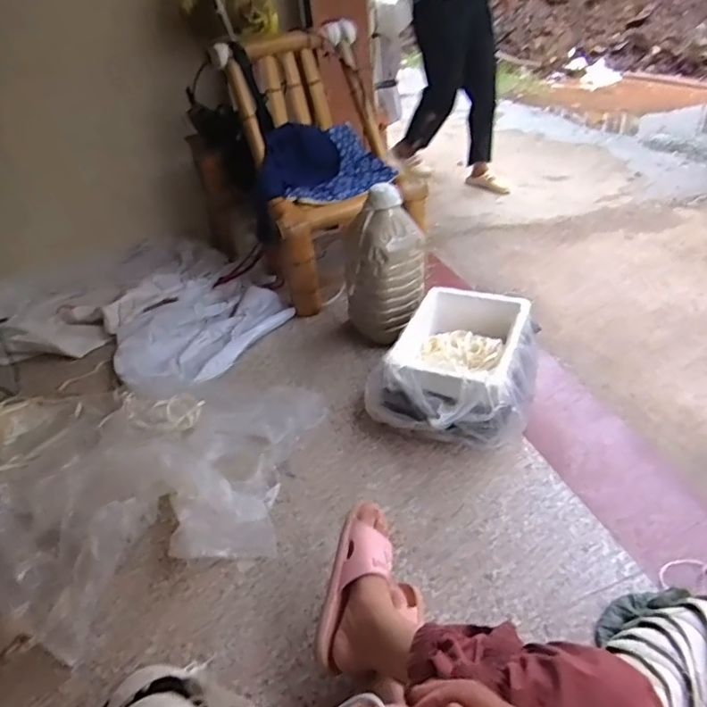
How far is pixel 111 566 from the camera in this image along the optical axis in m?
0.955

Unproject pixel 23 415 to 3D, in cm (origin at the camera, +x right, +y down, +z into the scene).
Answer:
(-80.0, 15.1, 132.7)

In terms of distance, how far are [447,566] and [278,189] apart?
1.158m

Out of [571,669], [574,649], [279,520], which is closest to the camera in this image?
[571,669]

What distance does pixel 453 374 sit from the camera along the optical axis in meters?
1.123

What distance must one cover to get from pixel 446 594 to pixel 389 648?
0.775 feet

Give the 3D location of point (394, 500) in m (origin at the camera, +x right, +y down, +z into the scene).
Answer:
(0.081, 0.292, 1.086)

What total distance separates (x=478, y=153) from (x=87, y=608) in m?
2.540

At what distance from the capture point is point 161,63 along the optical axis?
1980 mm

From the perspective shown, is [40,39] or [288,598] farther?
[40,39]

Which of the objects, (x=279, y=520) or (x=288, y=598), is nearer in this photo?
(x=288, y=598)

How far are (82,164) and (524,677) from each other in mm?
2384

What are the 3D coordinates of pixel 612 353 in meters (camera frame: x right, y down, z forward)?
(0.739, 0.001, 1.558)

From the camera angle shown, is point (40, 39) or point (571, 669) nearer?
point (571, 669)

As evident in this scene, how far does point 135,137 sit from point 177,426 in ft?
4.776

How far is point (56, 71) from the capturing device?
2.055 metres

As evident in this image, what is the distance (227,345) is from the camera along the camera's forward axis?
1567mm

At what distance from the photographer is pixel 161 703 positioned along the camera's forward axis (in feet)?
2.383

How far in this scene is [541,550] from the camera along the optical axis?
3.185ft

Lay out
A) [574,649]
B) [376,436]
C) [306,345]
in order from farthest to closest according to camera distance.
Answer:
[306,345] > [376,436] > [574,649]

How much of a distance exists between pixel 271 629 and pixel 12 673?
40.7 centimetres

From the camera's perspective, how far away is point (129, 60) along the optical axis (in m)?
2.001

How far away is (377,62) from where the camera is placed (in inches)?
82.32
